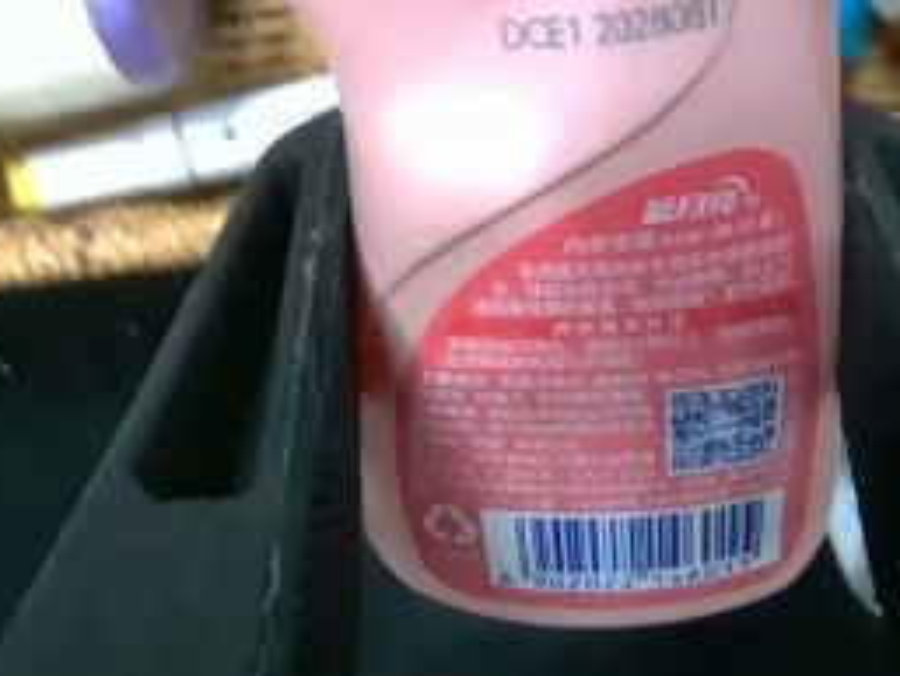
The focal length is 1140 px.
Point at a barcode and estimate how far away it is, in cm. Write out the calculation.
Position in the image: (628, 551)
Edge pixels: (489, 557), (779, 535)
Span in pixels = √((779 - 489)² + (557 - 535)²) = 291 px
True span ≈ 2.6 cm
Depth = focal length × true span / span in pixels = 1140 × 2.6 / 291 = 10.2 cm
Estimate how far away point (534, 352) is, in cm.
9.4
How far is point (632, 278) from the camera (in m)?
0.092
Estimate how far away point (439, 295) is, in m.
0.096
